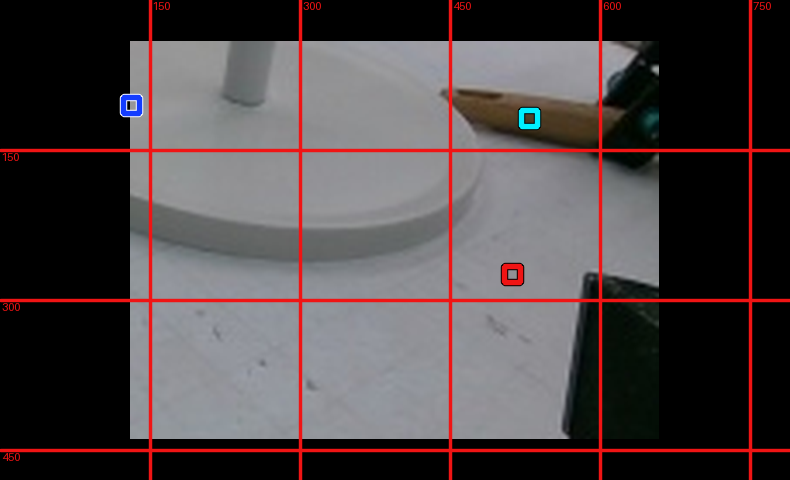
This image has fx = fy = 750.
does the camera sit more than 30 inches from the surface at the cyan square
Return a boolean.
false

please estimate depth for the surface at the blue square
approx. 11.9 inches

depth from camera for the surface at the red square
approx. 11.6 inches

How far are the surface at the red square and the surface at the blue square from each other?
approx. 6.6 inches

